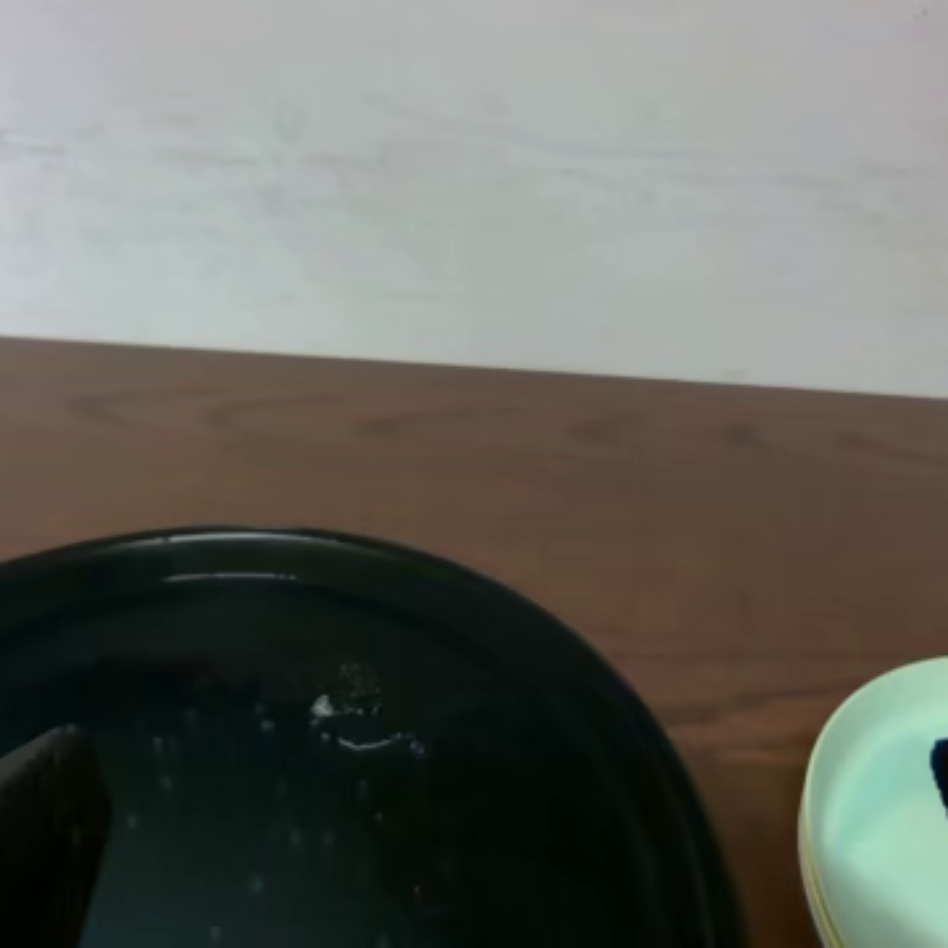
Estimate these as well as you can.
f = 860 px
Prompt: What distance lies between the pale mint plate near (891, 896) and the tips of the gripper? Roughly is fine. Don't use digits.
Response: Twenty-three centimetres.

